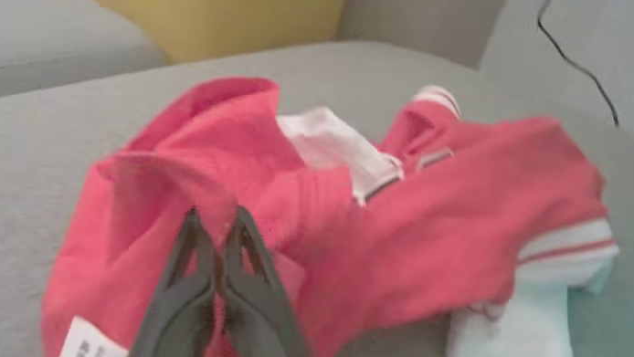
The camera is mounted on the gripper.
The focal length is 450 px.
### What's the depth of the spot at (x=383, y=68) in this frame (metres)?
The spot at (x=383, y=68) sits about 0.550 m away.

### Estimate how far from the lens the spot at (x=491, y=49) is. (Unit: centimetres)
About 87.5 cm.

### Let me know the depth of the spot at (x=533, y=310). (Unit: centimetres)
The camera is 22.9 cm from the spot at (x=533, y=310).

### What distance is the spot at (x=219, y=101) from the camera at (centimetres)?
Its depth is about 16.5 cm.

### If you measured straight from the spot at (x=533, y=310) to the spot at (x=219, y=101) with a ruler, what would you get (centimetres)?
Around 17.1 cm, point to point.

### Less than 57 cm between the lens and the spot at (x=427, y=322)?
yes

